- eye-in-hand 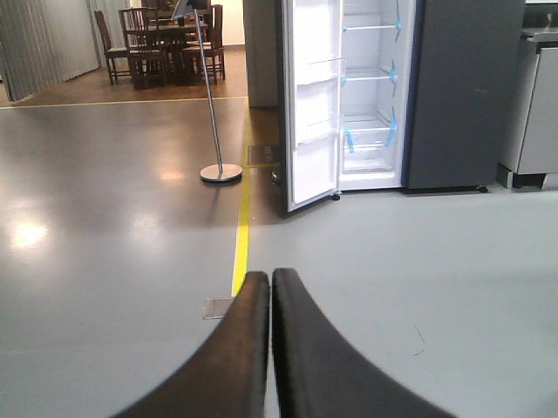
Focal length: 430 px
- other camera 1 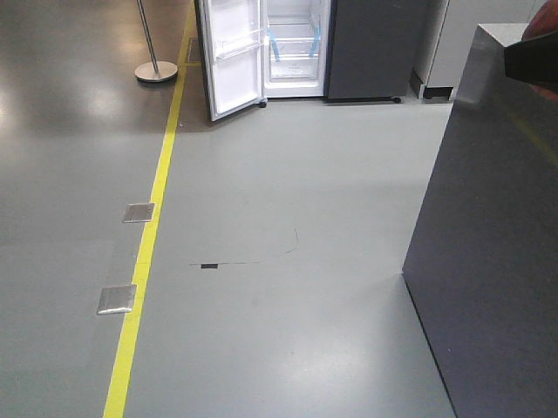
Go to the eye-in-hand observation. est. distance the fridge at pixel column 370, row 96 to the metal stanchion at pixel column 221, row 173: 3 feet
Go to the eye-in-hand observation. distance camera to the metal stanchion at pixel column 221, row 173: 9 feet
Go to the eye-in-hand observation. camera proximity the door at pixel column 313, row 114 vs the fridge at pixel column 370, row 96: The door
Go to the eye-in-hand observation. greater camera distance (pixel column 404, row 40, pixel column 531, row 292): Pixel column 404, row 40
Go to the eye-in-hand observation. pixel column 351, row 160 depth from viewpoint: 8 feet
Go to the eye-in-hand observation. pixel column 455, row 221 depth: 7 feet
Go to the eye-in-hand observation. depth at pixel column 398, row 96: 7 feet
